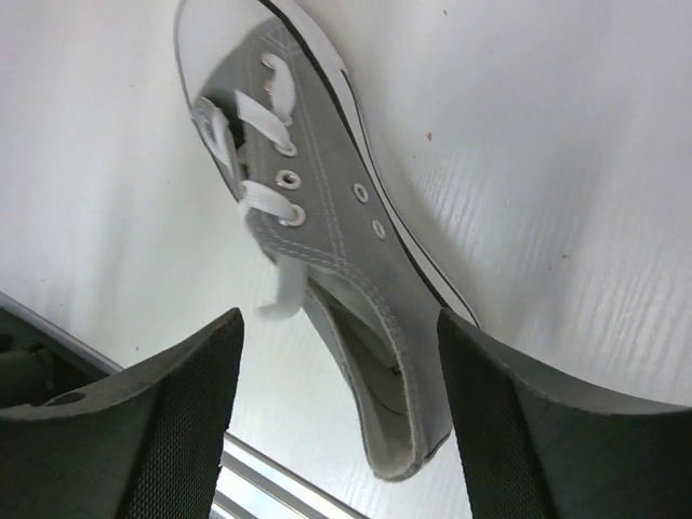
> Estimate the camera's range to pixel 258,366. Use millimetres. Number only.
262
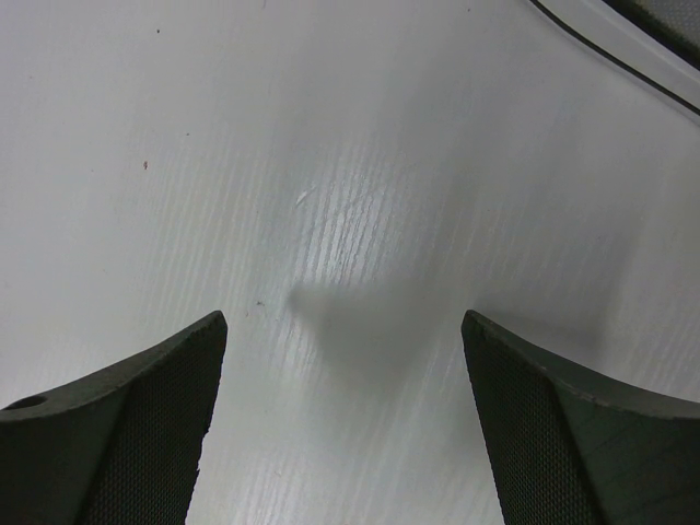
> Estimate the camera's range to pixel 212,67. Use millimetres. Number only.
177
